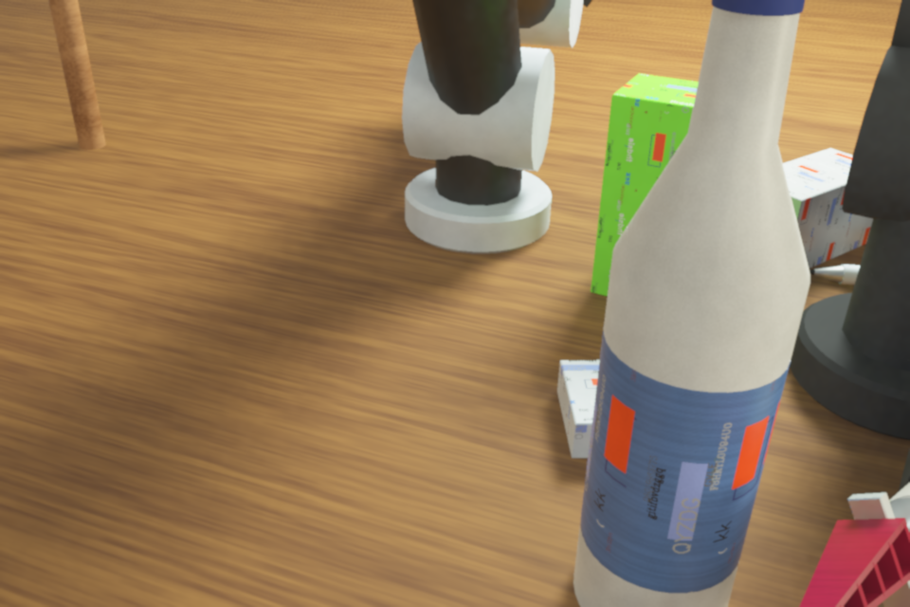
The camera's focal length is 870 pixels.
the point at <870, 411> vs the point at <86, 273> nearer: point at <870, 411>
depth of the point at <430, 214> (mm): 750
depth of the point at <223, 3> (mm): 1635
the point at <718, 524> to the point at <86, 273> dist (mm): 554
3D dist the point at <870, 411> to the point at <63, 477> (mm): 490
